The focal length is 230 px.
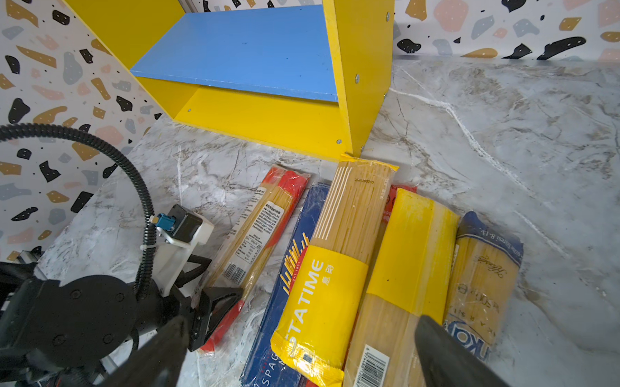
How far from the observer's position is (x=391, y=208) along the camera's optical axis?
1.036 feet

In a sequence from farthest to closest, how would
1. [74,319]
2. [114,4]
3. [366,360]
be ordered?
1. [114,4]
2. [366,360]
3. [74,319]

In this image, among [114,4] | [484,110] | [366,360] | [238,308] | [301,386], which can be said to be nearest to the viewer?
[366,360]

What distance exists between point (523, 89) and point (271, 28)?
1.430 ft

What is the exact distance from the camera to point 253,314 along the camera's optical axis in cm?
33.2

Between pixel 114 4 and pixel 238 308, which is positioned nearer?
pixel 238 308

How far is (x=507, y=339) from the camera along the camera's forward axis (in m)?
0.256

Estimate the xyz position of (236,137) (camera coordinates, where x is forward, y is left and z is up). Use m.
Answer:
(0.517, 0.164, 0.117)

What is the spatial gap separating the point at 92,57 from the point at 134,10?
187 millimetres

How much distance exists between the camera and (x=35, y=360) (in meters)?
0.148

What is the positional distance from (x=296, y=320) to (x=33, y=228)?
0.697 meters

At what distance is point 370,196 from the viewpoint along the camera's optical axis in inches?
12.18

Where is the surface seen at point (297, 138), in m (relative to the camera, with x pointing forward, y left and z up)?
(0.460, 0.025, 0.101)

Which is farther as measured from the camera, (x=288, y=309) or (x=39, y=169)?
(x=39, y=169)

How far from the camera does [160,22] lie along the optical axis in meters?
0.522

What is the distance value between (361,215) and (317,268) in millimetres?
85

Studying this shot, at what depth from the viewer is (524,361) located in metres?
0.245

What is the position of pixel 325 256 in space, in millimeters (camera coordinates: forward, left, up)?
(289, -19, -74)

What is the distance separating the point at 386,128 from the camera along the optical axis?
1.412ft

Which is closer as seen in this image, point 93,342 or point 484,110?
point 93,342

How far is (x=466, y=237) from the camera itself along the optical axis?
0.913 ft

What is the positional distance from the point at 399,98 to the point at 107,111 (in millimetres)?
723

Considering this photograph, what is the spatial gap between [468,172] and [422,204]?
0.360 ft
